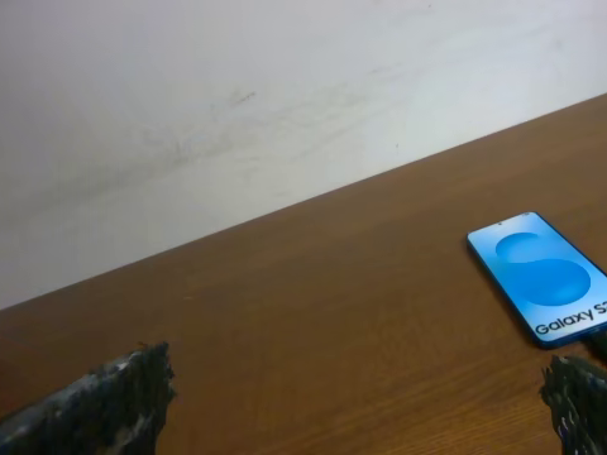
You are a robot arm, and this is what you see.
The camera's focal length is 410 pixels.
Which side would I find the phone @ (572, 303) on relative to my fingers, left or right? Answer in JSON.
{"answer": "right"}
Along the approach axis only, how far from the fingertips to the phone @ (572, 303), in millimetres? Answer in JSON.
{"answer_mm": 176}
